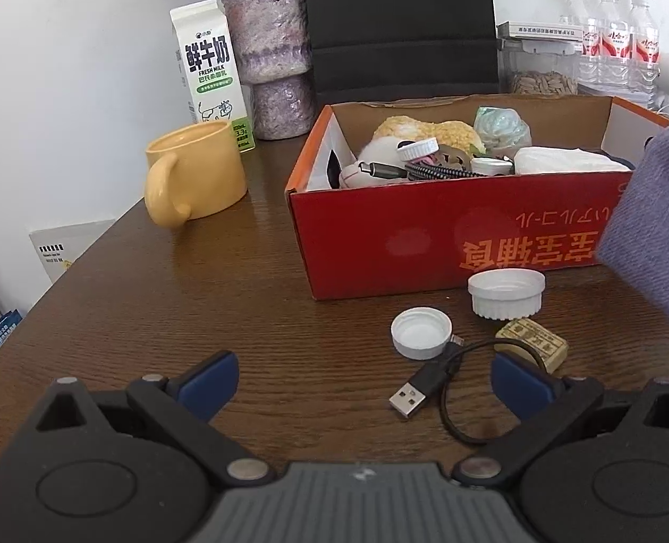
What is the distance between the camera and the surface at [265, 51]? About 19.0 inches
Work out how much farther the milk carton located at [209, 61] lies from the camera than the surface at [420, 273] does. About 9.6 inches
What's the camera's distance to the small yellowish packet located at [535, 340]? About 6.5 inches
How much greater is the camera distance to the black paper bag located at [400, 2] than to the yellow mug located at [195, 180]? About 3.2 inches
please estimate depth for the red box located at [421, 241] About 8.1 inches
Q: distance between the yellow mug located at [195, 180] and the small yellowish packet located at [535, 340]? About 12.3 inches
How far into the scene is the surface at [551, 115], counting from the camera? About 14.0 inches
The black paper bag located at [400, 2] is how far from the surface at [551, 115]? About 9.9 inches
